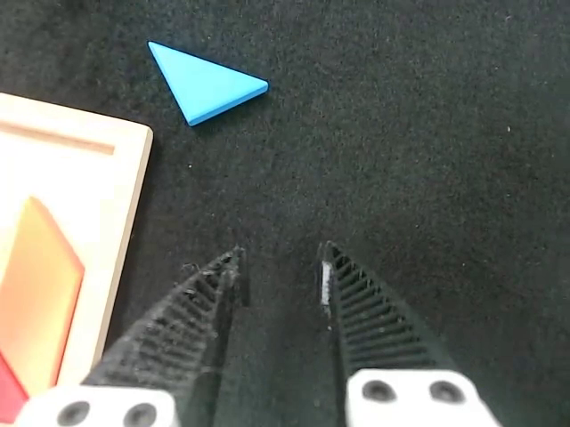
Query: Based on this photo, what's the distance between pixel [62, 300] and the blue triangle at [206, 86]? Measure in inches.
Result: roughly 3.7in
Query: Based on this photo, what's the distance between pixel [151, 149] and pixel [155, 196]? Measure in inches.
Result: roughly 0.7in
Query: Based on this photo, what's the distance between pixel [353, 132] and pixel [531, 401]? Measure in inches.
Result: roughly 5.1in
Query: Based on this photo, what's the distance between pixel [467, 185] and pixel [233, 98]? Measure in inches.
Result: roughly 4.0in
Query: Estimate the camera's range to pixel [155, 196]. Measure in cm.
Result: roughly 15.6cm
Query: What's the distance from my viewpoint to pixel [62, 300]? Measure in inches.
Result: roughly 5.7in
